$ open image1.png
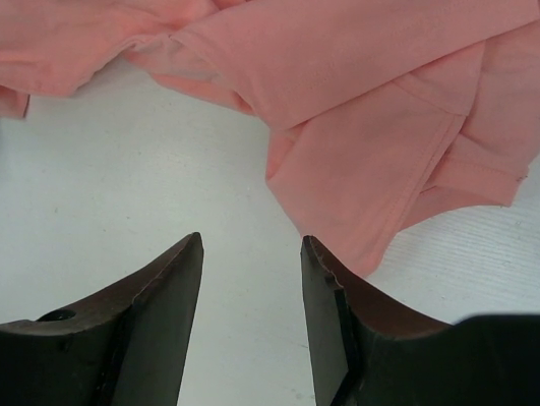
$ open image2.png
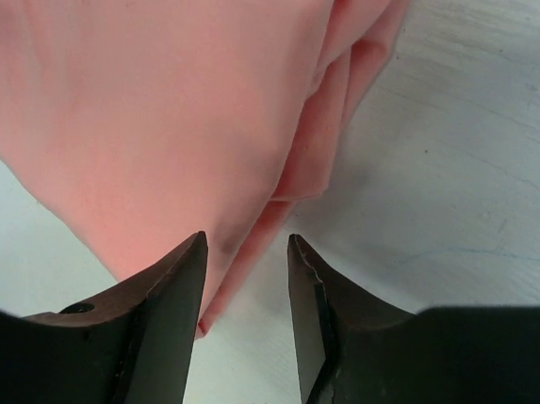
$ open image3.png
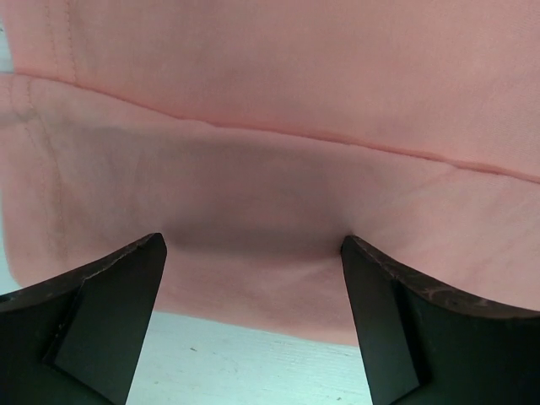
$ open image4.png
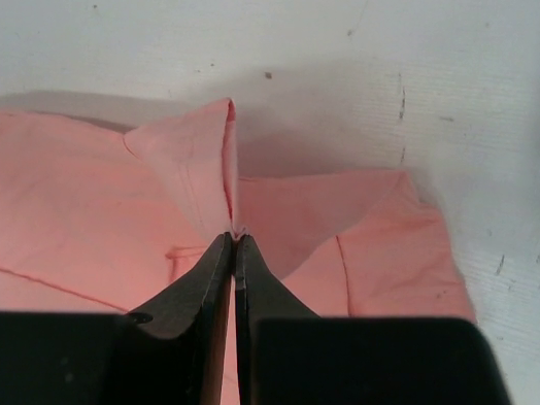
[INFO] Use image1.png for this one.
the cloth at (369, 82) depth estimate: 24.7 cm
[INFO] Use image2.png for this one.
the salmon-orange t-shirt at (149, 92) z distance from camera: 16.6 cm
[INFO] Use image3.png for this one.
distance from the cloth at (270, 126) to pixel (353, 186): 4.2 cm
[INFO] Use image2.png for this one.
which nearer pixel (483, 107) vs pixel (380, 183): pixel (483, 107)
